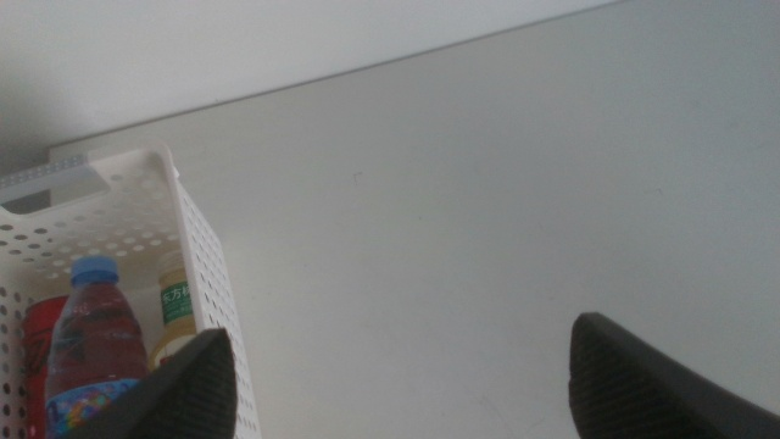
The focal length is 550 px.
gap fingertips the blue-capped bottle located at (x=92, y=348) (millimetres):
315
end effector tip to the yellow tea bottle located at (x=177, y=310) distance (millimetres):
363
